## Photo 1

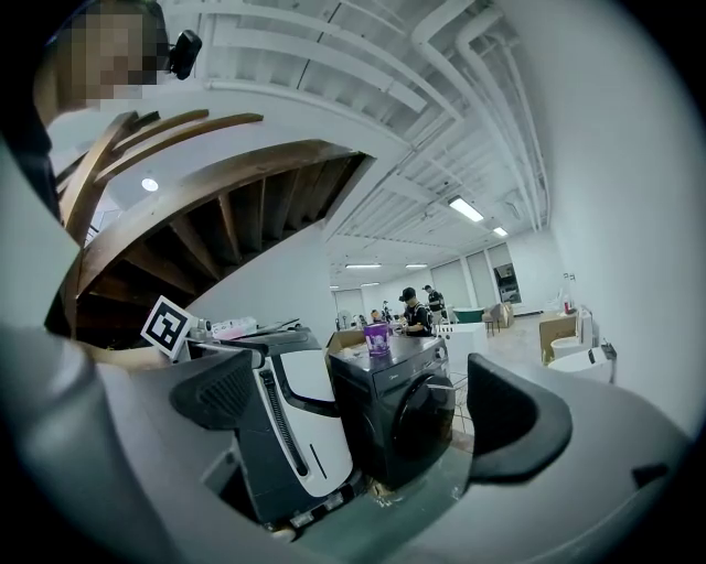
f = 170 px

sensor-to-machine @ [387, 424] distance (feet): 2.0
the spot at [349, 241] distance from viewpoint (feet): 11.4
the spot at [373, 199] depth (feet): 7.3
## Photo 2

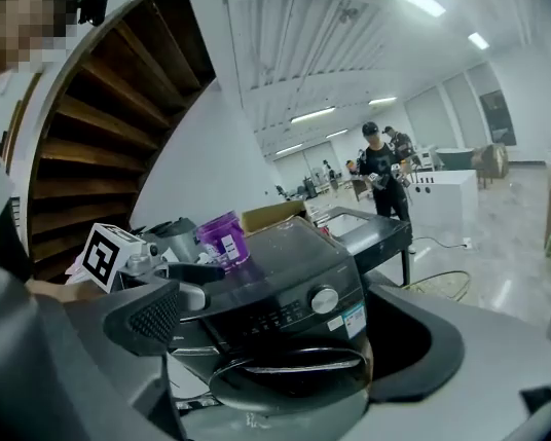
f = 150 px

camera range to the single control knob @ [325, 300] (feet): 1.0
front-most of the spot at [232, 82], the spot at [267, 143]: spot at [232, 82]
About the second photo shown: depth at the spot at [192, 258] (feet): 3.9
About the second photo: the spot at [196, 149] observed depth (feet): 4.7
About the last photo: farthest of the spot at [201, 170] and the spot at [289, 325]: spot at [201, 170]
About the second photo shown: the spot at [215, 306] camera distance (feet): 1.1
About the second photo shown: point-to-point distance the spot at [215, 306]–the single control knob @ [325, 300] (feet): 0.8
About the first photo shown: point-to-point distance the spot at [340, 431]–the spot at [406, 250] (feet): 14.6
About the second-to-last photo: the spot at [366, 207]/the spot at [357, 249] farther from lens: spot at [357, 249]
